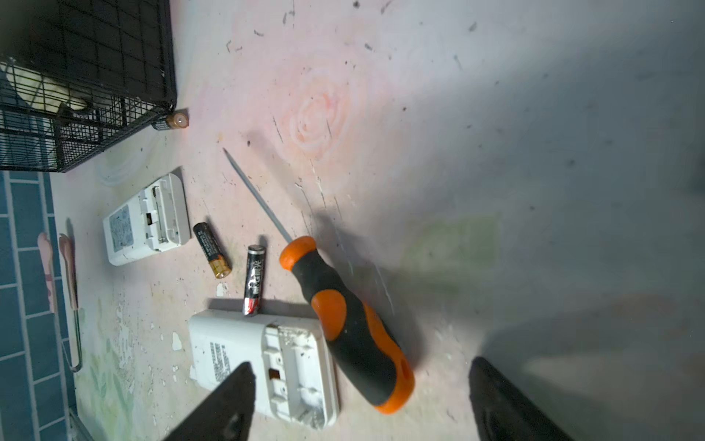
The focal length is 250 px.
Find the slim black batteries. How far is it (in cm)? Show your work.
Position in the image: (211, 250)
Edges: (199, 222), (225, 276)
Size in the image = sqrt((225 - 199)^2 + (276 - 222)^2) = 60 px
Actual size: about 4.5 cm
Distance from the camera = focal length * actual size / size in the image = 250 * 4.5 / 60 = 18.8 cm
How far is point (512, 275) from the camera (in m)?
0.089
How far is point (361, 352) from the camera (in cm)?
9.7
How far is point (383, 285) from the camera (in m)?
0.117
